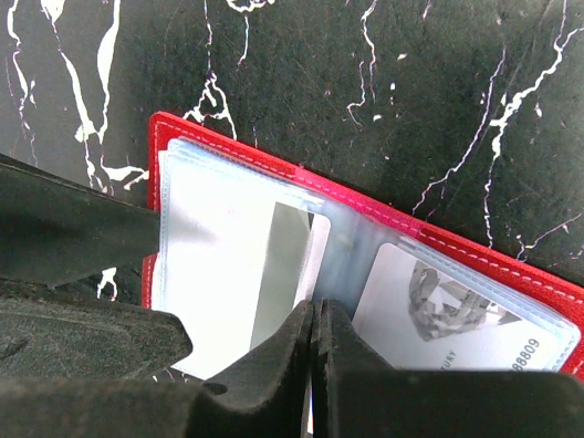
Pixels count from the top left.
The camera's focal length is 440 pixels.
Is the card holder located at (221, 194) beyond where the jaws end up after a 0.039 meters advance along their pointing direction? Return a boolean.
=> False
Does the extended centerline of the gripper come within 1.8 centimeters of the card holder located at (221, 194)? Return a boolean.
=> False
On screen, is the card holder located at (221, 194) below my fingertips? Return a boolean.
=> False
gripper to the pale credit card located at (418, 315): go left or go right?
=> Right
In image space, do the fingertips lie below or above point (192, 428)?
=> Above
